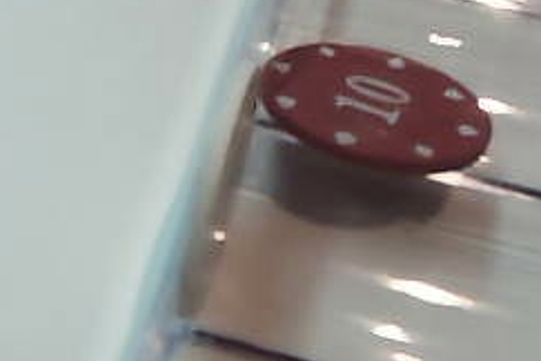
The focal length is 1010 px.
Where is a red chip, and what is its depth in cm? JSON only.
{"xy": [379, 110], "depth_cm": 16.4}
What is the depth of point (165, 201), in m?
0.171
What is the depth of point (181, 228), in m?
0.168
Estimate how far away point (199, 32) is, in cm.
19.2
